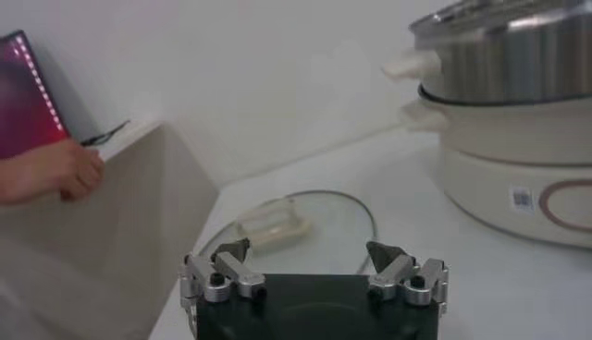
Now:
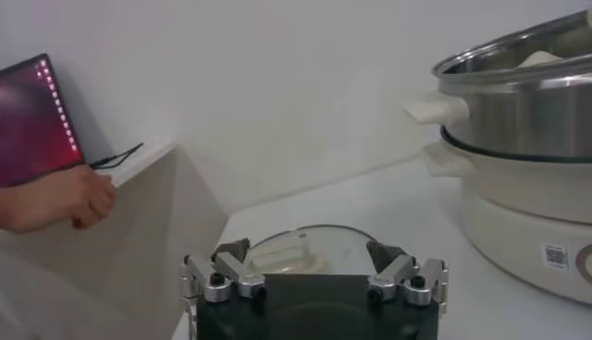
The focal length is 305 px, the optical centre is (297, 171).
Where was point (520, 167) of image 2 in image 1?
[488, 114]
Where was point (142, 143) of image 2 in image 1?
[129, 120]
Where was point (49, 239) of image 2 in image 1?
[43, 221]
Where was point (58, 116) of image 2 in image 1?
[40, 95]
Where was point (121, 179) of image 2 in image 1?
[108, 154]
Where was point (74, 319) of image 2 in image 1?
[75, 298]
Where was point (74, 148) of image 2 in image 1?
[59, 127]
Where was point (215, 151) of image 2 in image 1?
[203, 126]
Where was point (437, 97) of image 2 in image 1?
[411, 53]
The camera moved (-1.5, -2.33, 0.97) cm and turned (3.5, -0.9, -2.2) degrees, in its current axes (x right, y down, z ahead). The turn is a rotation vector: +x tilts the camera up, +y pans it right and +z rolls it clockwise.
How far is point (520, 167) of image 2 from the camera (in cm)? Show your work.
Same point in image 1: (488, 114)
Lens distortion: small
Without the rotation = (488, 114) rotated by (-3.5, 0.9, 2.2) degrees = (495, 140)
Shift in y = 140 − 167 = -27 px
Pixels from centre = 140 − 171 = -31 px
Depth = (focal length × move down − pixels from centre × move ahead) ÷ shift = (305 × (-2.33) − (-31) × 0.97) ÷ (-27) = (-710.65 − (-30.07)) ÷ (-27) = -680.58 ÷ (-27) = 25.2 cm
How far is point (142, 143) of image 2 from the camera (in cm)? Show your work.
Same point in image 1: (129, 120)
Lens distortion: small
Without the rotation = (129, 120) rotated by (-3.5, 0.9, 2.2) degrees = (138, 133)
Shift in y = 133 − 143 = -10 px
Pixels from centre = 133 − 171 = -38 px
Depth = (focal length × move down − pixels from centre × move ahead) ÷ shift = (305 × (-2.33) − (-38) × 0.97) ÷ (-10) = (-710.65 − (-36.86)) ÷ (-10) = -673.79 ÷ (-10) = 67.4 cm
